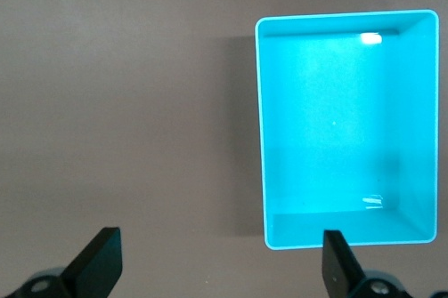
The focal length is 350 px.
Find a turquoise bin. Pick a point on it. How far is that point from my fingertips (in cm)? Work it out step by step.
Where the fingertips would meet: pixel (225, 237), depth: about 16.4 cm
Turquoise bin: pixel (347, 80), depth: about 54.8 cm
Ahead = object depth - fingertip depth = 54.8 - 16.4 = 38.4 cm
Right of the fingertips: about 16.9 cm
Down from the fingertips: about -11.1 cm
Straight-line distance = sqrt(ahead^2 + right^2 + down^2) = sqrt(38.4^2 + 16.9^2 + (-11.1)^2) = 43.4 cm
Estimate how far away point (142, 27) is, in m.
0.549
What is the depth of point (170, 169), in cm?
57.3
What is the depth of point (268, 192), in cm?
57.1
